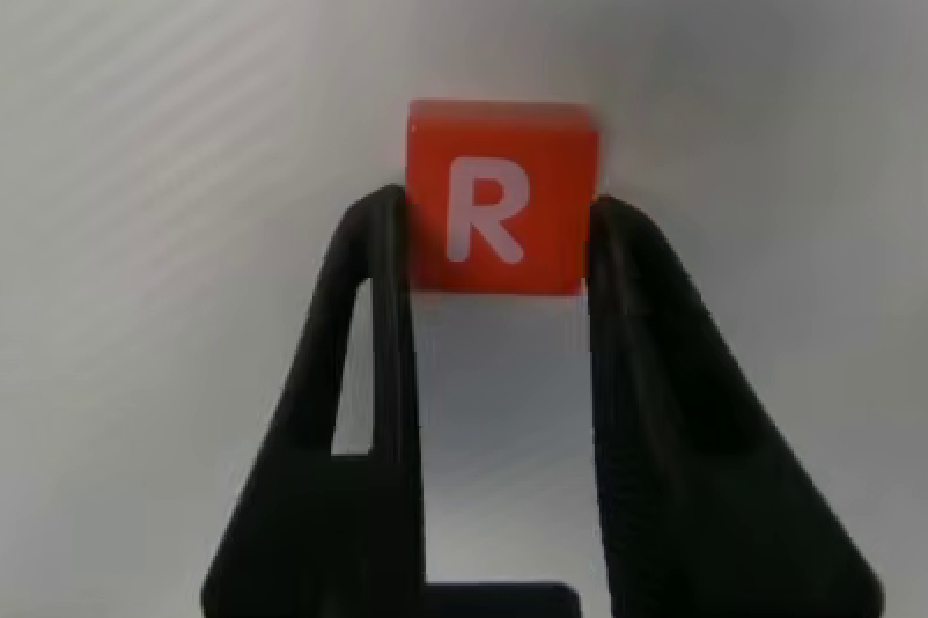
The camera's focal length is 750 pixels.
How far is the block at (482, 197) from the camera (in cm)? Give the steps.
Actual span ≈ 2.8 cm
Edge pixels: (407, 195), (590, 200)
Span in the image = √((590 - 407)² + (200 - 195)²) = 183 px
Distance = focal length × actual span / span in the image = 750 × 2.8 / 183 = 11.5 cm
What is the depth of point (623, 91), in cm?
12.6
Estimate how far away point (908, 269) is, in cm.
14.0
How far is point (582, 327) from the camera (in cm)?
14.4
